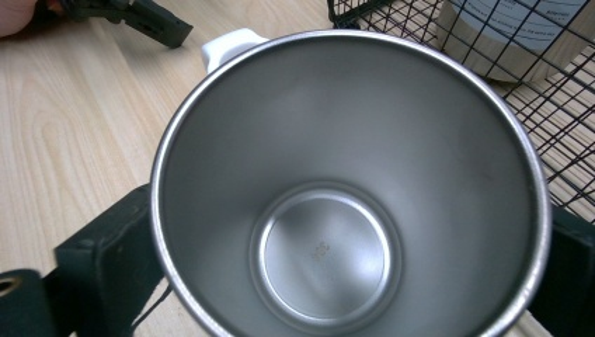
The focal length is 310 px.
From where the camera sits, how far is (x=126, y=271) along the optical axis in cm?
6.2

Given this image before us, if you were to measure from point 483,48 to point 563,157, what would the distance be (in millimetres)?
79

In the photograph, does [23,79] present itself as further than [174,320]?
Yes

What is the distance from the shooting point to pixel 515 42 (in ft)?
0.51

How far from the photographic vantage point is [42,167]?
192 millimetres

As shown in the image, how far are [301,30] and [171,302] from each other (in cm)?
20.7

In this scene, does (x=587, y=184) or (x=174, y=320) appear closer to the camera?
(x=174, y=320)

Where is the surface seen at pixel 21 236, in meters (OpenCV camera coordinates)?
(-0.155, 0.039, 0.171)

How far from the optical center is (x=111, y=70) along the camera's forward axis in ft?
0.75

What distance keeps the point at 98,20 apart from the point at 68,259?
0.28 m

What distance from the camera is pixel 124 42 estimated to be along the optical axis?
0.24 meters

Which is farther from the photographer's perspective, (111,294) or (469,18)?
(469,18)

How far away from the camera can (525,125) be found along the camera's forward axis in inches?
7.35

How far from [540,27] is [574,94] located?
7.5 centimetres

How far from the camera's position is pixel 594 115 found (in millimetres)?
190

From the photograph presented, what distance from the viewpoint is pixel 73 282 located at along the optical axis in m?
0.06

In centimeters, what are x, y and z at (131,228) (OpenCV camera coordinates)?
(-3.4, 1.2, 6.2)
